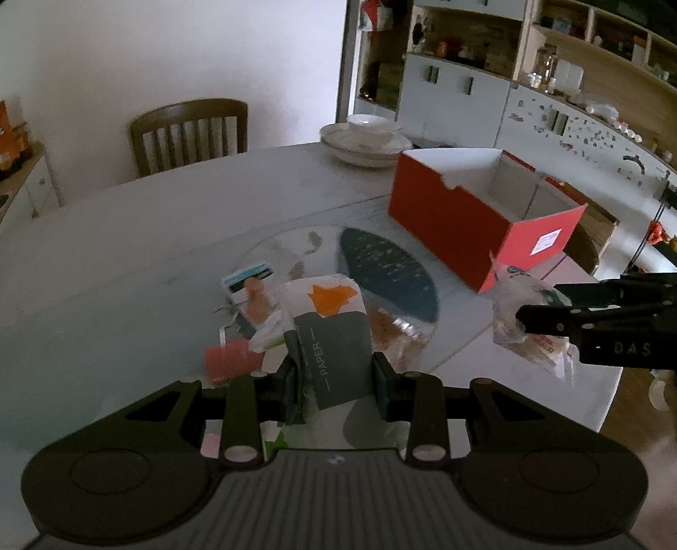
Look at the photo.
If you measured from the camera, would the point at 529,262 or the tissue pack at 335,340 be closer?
the tissue pack at 335,340
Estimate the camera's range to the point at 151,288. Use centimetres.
roughly 34.2 cm
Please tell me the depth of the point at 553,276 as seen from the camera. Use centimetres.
roughly 43.7 cm
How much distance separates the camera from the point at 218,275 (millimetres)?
roughly 370 mm
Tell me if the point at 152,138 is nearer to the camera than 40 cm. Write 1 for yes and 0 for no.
0
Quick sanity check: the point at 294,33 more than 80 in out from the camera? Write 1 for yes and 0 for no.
0
